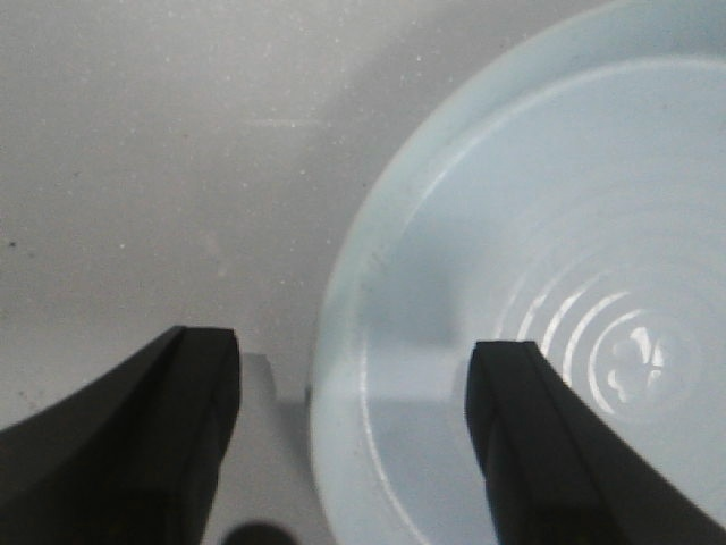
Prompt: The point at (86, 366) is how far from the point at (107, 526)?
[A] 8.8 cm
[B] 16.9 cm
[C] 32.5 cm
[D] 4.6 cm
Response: [A] 8.8 cm

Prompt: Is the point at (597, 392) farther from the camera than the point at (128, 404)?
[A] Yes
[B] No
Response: [A] Yes

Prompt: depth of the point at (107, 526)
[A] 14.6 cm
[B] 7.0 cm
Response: [B] 7.0 cm

